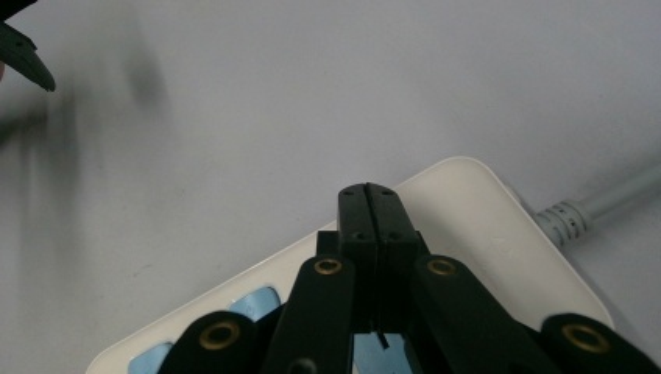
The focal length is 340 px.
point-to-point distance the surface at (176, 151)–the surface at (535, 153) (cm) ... 18.4
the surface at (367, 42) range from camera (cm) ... 18.7
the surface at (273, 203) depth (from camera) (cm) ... 16.4
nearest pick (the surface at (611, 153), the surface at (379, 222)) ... surface at (379, 222)
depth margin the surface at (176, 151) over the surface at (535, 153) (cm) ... 6.4
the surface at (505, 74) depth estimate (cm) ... 15.3
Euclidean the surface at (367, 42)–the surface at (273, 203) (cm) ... 10.2
